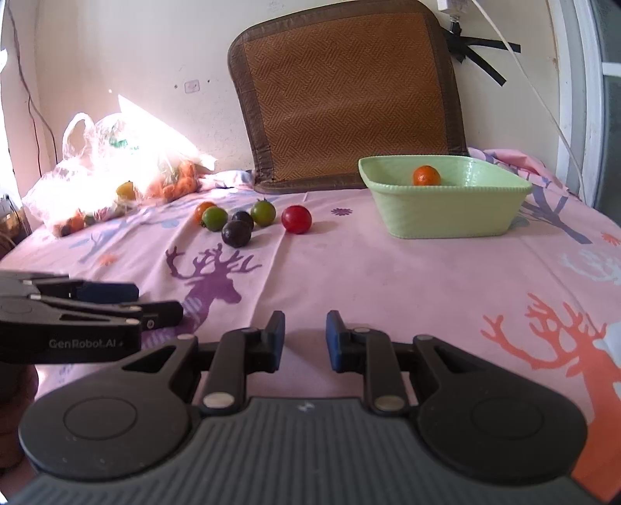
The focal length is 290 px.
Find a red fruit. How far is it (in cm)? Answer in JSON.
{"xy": [296, 218], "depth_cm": 28.7}
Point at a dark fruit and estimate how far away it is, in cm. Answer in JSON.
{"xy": [236, 232], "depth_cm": 27.5}
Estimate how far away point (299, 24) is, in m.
0.39
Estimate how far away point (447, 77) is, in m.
0.39
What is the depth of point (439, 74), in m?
0.39
